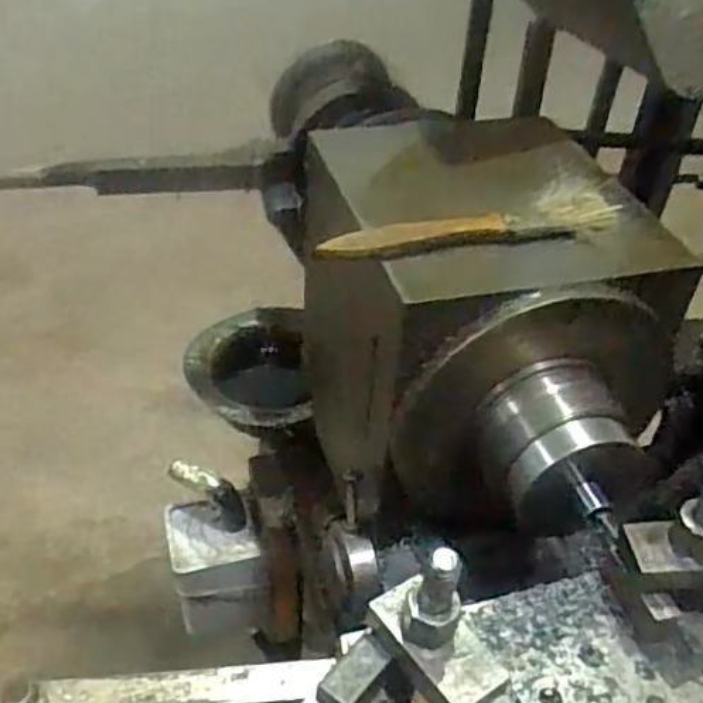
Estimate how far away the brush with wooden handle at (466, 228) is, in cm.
38.4
